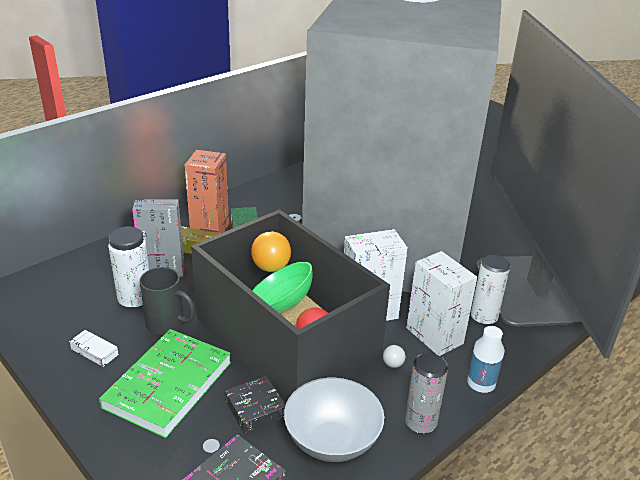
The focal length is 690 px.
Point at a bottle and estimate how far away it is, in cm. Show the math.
Position in the image: (486, 360)
Edge pixels: (472, 355), (501, 362)
Size in pixels = sqrt((501 - 472)^2 + (362 - 355)^2) = 30 px
Actual size ≈ 4.9 cm
Depth = focal length * actual size / size in pixels = 690 * 4.9 / 30 = 112.7 cm
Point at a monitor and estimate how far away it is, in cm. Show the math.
Position in the image: (569, 189)
Edge pixels: (565, 43), (565, 324)
Size in pixels = 324 - 43 = 281 px
Actual size ≈ 52.7 cm
Depth = focal length * actual size / size in pixels = 690 * 52.7 / 281 = 129.4 cm
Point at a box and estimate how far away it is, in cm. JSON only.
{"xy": [161, 232], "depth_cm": 136.6}
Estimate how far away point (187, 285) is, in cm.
140.8
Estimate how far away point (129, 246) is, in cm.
126.3
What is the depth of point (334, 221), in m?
1.362
